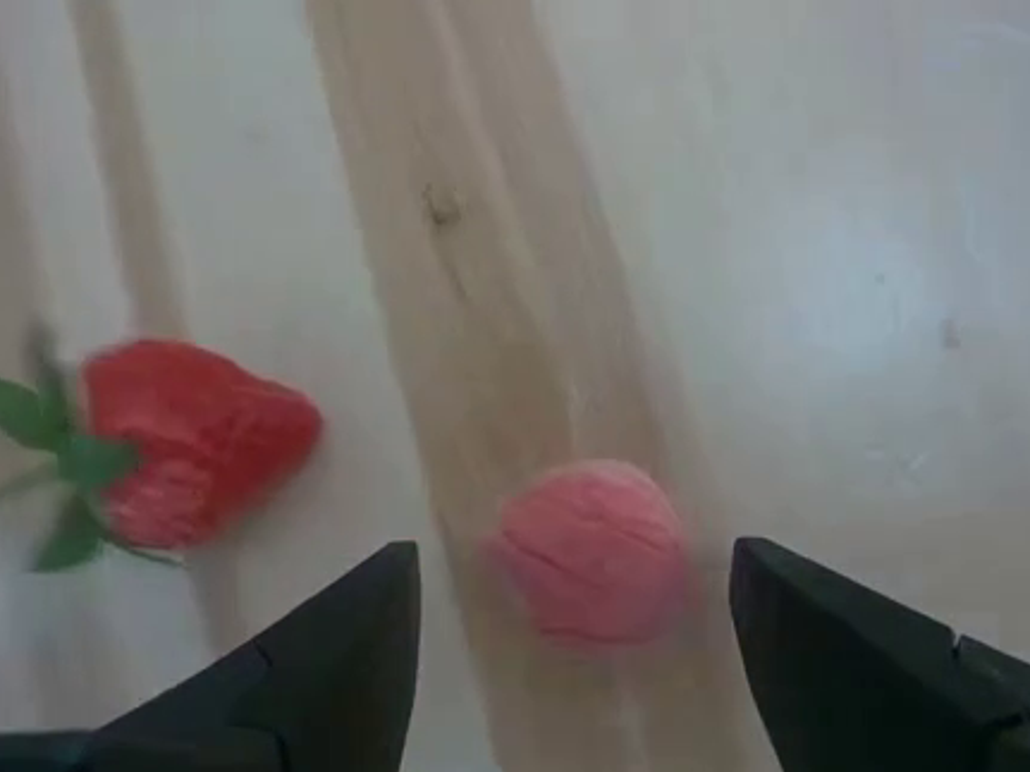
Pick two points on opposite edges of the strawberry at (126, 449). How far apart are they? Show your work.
Actual span ≈ 3.0 cm
Opposite edges: (125, 547), (129, 342)
Span in the image = √((129 − 125)² + (547 − 342)²) = 205 px
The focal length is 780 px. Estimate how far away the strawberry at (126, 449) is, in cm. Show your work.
Depth = focal length × actual span ÷ span in the image = 780 × 3.0 ÷ 205 = 11.4 cm
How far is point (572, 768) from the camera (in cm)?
12.0
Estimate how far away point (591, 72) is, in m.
0.126
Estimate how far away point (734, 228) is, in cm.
12.1
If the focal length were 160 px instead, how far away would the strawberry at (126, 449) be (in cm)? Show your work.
Depth = focal length × actual span ÷ span in the image = 160 × 3.0 ÷ 205 = 2.3 cm
